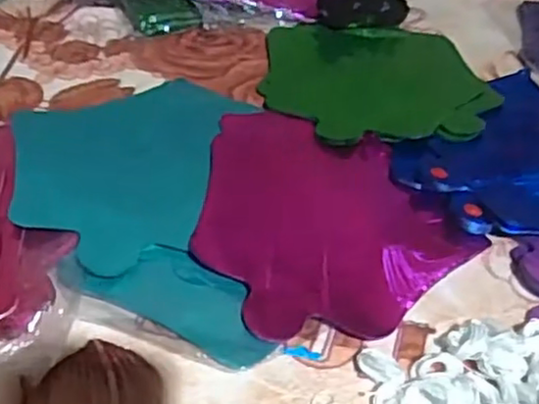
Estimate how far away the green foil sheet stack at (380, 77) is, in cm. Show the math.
Endpoints: (260, 81), (503, 99)
True span ≈ 25.7 cm
Span in pixels = √((503 - 260)² + (99 - 81)²) = 244 px
Focal length ≈ 650 px
Distance from the camera = focal length × true span / span in pixels = 650 × 25.7 / 244 = 68.5 cm
